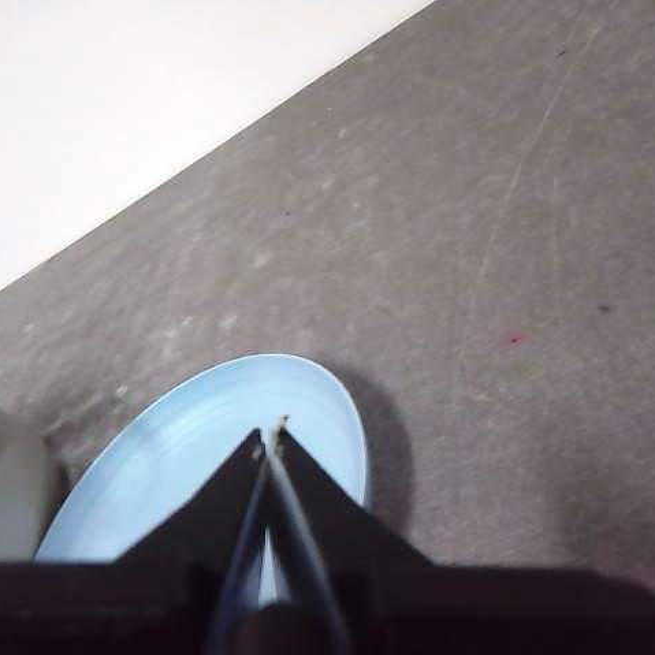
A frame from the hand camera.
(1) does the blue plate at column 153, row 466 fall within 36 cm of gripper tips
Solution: Yes
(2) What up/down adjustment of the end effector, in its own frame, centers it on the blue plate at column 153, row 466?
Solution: Down by 13.4 cm
